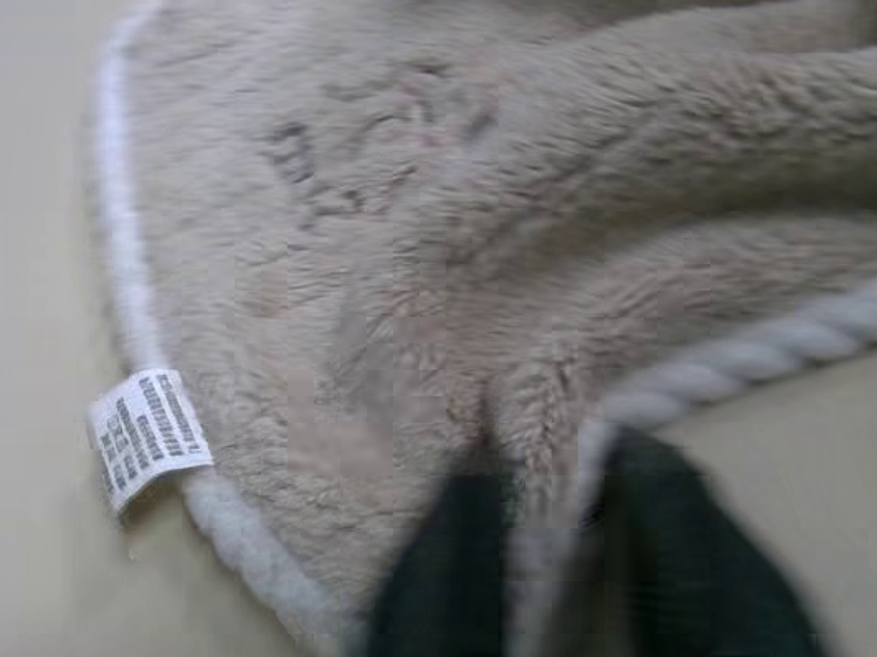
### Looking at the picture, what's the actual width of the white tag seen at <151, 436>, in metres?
Probably around 0.016 m.

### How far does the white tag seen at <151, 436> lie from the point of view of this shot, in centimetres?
It's about 10.1 cm away.

